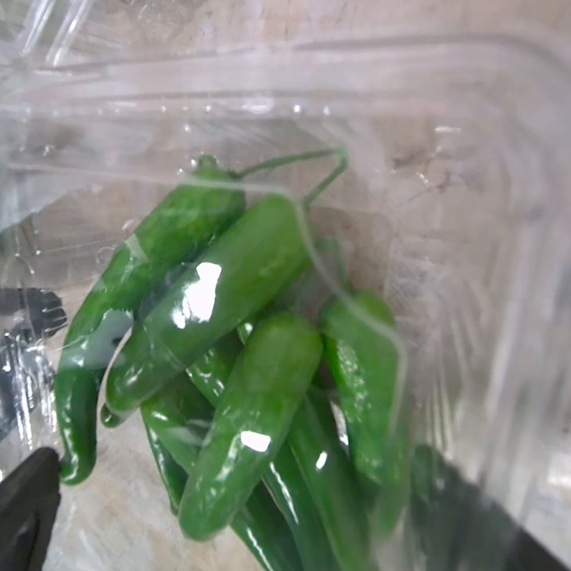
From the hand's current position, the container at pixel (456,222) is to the right.
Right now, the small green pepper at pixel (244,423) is 14 mm from the gripper tips.
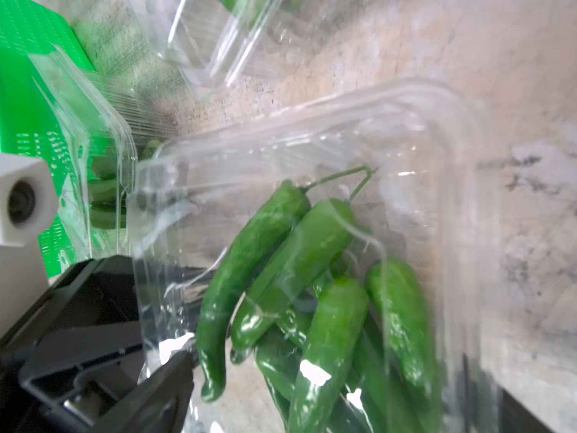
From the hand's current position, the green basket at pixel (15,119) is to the left.
